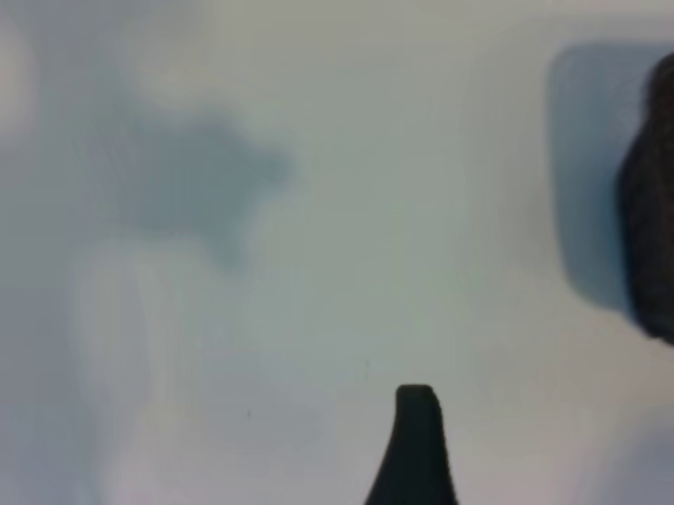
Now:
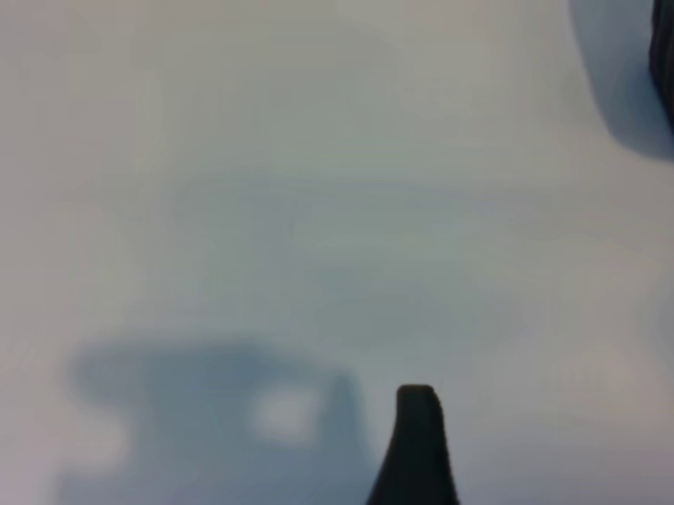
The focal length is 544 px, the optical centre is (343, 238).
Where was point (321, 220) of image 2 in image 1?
[296, 409]
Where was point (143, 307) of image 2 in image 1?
out of view
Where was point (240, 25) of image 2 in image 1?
[194, 133]
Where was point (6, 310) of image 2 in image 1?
out of view
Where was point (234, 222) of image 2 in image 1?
[198, 414]
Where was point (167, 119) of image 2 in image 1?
[108, 281]
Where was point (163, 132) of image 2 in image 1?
[104, 298]
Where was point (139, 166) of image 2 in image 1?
[79, 346]
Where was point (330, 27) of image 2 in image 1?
[312, 140]
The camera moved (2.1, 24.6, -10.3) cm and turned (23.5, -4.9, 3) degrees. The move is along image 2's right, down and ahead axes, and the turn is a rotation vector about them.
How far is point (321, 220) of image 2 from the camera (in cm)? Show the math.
Same point in image 1: (296, 409)
Lens distortion: small
Without the rotation = (296, 409) rotated by (-23.5, 4.9, -3) degrees = (355, 711)
Parallax in y = 711 - 220 = 491 px
Pixels from centre = 711 - 238 = 473 px
Depth = (focal length * move down - pixels from centre * move ahead) / parallax = (544 * 24.6 - 473 * (-10.3)) / 491 = (13382.4 - (-4871.9)) / 491 = 18254.3 / 491 = 37.2 cm
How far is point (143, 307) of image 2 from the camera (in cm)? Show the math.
Same point in image 1: out of view, so can't triangulate
Depth by eye: about 34.7 cm
